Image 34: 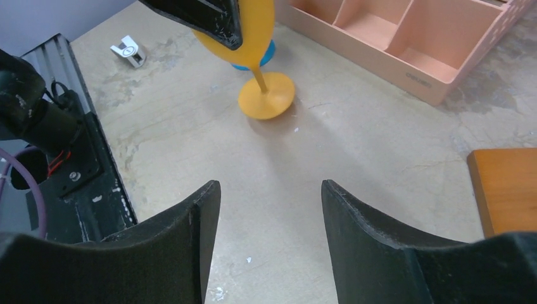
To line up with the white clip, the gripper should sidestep left.
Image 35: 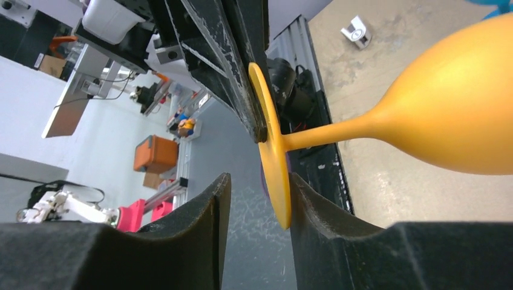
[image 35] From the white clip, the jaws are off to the left as seen in the photo.
